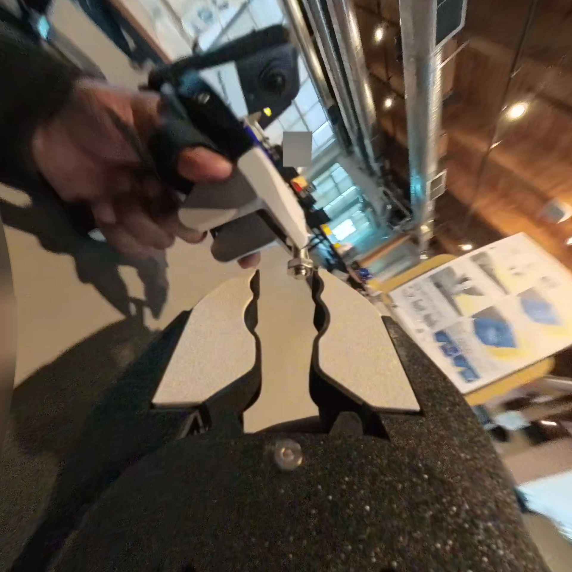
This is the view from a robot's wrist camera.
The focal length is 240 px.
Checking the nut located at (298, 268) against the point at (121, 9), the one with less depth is the nut located at (298, 268).
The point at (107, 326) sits 5.8in from the camera.
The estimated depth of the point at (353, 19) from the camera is 149.8in.
